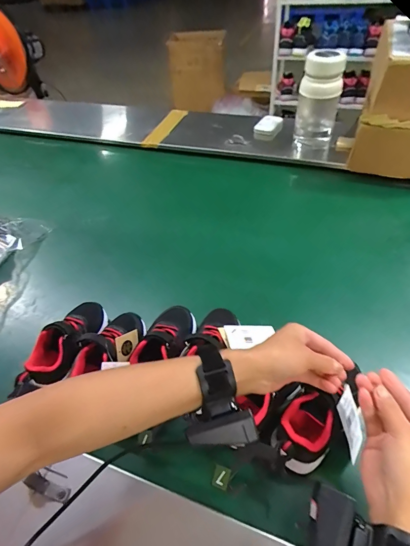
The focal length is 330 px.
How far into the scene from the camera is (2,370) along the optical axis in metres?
0.566

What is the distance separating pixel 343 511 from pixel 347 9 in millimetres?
1996

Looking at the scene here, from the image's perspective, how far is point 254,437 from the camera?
0.318 metres

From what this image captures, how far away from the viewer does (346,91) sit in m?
1.766

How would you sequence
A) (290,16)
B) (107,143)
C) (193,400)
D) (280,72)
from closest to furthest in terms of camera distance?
(193,400)
(107,143)
(290,16)
(280,72)

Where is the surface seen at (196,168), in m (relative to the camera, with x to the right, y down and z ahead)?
(-0.024, -0.292, 0.909)

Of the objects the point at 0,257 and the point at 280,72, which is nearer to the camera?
the point at 0,257

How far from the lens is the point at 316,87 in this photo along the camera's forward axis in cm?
77.9

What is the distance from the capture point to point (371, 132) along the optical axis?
71.2cm

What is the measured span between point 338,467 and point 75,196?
1.011 m

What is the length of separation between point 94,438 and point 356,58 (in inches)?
80.61

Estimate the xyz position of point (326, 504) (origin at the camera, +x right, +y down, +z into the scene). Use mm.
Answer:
(102, 196, 276)

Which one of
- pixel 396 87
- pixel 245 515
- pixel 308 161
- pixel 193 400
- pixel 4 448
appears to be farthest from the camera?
pixel 308 161

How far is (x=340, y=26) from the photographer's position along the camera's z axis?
157.9 centimetres

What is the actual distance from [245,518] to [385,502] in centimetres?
16.1

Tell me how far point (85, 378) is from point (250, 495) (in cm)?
23.5

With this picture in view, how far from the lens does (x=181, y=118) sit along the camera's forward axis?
1054 mm

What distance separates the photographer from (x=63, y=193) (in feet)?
3.434

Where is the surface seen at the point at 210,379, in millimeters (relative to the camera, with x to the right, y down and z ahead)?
(6, 105, 322)

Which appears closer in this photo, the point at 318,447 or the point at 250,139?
the point at 318,447

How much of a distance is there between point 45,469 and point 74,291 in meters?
0.318

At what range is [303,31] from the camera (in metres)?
1.620

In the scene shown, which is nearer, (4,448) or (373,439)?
(4,448)
